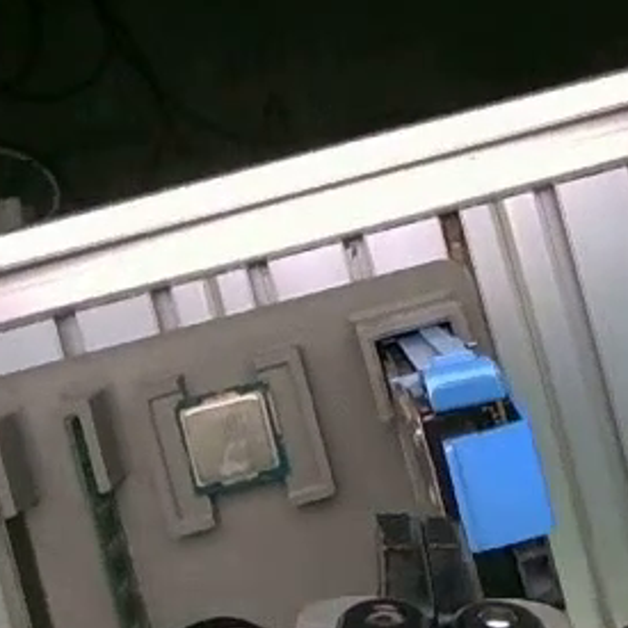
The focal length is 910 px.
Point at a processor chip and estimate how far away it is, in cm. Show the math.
Position in the image: (227, 430)
Endpoints: (220, 396), (242, 485)
Size in the image = sqrt((242 - 220)**2 + (485 - 396)**2) = 92 px
True size ~ 3.5 cm
Depth = focal length * true size / size in the image = 910 * 3.5 / 92 = 34.6 cm
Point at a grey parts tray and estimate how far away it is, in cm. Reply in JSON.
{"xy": [197, 471], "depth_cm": 34.1}
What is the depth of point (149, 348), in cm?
35.4
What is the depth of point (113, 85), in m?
1.196
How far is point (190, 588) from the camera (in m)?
0.352
